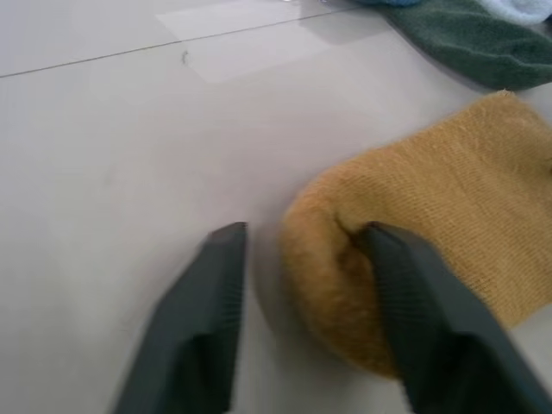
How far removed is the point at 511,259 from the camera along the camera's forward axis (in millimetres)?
114

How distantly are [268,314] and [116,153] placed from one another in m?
0.077

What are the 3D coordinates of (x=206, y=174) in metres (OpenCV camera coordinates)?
(-0.024, -0.012, 0.118)

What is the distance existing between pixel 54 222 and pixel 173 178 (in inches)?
1.48

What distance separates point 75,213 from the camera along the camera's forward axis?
10.2cm

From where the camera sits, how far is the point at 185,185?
114 mm

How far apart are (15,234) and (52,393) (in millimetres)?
46

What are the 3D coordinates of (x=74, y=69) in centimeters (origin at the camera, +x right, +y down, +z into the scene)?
(-8.5, -5.9, 14.0)

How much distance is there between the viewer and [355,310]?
88 mm

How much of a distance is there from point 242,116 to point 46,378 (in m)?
0.106

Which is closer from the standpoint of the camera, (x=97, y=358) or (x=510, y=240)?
(x=97, y=358)

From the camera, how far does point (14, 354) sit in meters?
0.079

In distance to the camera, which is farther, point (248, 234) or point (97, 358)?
point (248, 234)

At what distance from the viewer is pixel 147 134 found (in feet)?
0.413

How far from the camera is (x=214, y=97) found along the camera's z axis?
0.475 feet

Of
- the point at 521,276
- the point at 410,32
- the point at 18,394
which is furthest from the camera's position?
the point at 410,32

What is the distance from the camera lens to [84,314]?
0.283 ft
